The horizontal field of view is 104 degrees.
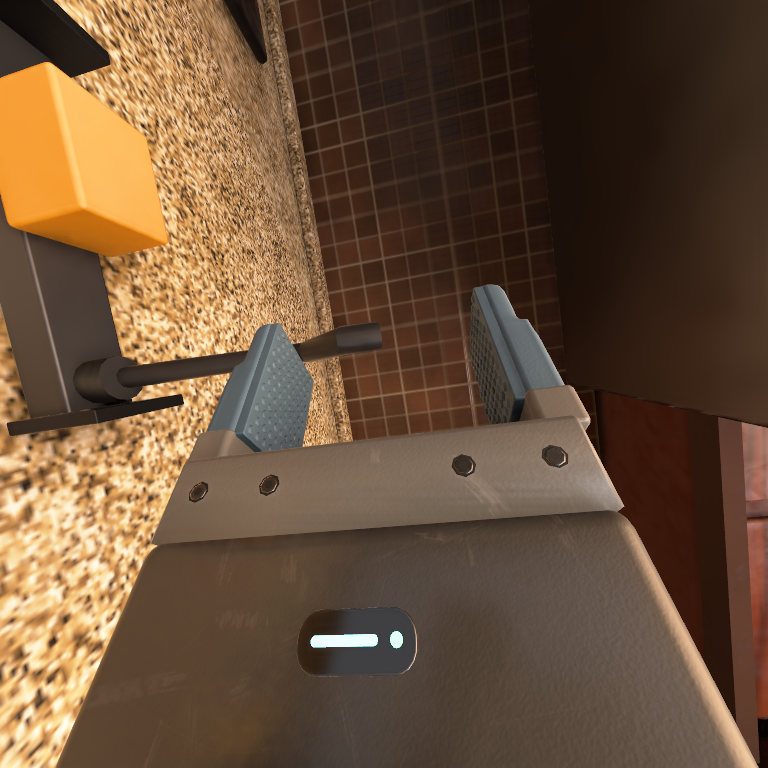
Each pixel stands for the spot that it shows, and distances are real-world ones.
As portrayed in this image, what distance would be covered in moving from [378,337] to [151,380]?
14.9 centimetres

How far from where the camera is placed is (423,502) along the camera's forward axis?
5.8 centimetres

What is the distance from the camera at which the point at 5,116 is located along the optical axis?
15.0cm

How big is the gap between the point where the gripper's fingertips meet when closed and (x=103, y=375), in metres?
0.172

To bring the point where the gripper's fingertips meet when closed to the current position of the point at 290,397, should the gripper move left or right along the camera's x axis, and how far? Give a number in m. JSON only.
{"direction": "left", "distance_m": 0.036}

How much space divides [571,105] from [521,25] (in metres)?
0.391

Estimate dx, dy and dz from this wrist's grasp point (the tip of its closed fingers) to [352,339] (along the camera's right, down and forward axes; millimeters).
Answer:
(-16, -5, 31)

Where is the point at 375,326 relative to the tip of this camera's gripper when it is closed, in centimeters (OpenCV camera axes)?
(-0.4, -1.3, 3.4)

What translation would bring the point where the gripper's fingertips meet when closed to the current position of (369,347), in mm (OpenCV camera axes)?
(-7, -1, 35)

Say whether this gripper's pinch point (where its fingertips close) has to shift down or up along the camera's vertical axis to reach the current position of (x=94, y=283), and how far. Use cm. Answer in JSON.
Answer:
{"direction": "up", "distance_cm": 4.7}

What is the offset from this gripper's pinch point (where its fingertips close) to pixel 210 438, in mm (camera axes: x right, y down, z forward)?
(-49, 35, -44)

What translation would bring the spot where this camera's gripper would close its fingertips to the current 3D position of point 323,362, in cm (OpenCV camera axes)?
(-14.4, -3.3, 58.5)

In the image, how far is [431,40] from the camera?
719 mm

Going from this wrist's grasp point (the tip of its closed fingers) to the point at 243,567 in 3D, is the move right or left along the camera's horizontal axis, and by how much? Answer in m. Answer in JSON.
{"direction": "left", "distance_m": 0.026}

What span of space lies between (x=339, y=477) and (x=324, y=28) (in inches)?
45.01

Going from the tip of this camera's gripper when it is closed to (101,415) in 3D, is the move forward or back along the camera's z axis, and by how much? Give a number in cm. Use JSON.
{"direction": "forward", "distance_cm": 3.1}

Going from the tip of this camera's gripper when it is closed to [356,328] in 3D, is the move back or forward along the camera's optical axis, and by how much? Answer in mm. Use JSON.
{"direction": "forward", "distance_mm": 32}

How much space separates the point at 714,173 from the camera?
0.303m

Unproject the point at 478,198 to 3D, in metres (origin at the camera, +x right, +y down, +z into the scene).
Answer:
(0.235, -0.462, 0.743)

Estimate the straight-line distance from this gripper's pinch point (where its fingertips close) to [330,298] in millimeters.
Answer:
732
